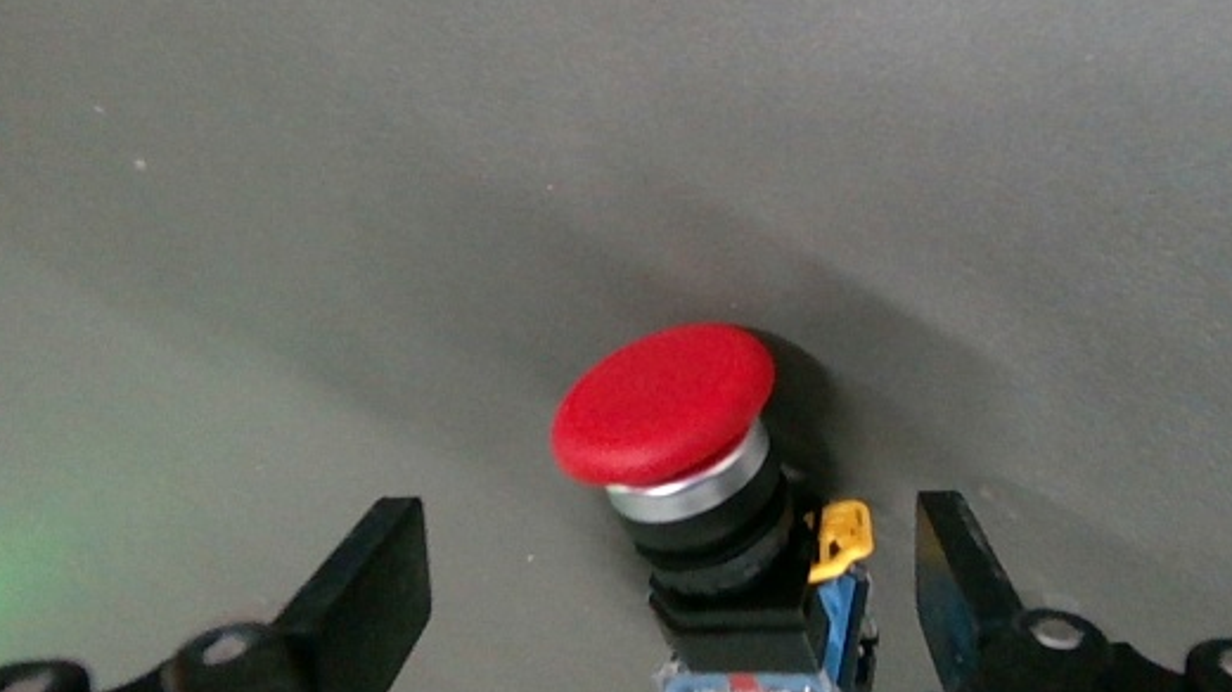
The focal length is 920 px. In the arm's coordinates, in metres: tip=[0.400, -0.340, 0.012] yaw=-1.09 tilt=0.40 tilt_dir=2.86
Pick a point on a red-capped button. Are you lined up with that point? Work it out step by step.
Red-capped button: at (674, 399)
Where the gripper would land: (674, 561)
Error right in the picture ~ 0.004 m
Error up in the picture ~ 0.040 m
Picture right, in the arm's axes = (cos(yaw), sin(yaw)) = (cos(-1.09), sin(-1.09)) = (0.462, -0.887)
Picture up, in the arm's axes = (-sin(yaw), cos(yaw)) = (0.887, 0.462)
Move = error right * picture right + error up * picture up = 0.004 * (0.462, -0.887) + 0.040 * (0.887, 0.462) = (0.037, 0.015) m
Target = tip + move = (0.400, -0.340) + (0.037, 0.015) = (0.437, -0.325) m
Length of the move = sqrt(0.037**2 + 0.015**2) = 0.040 m
Lined up (within 0.02 m)? 0.040 >= 0.02, so no
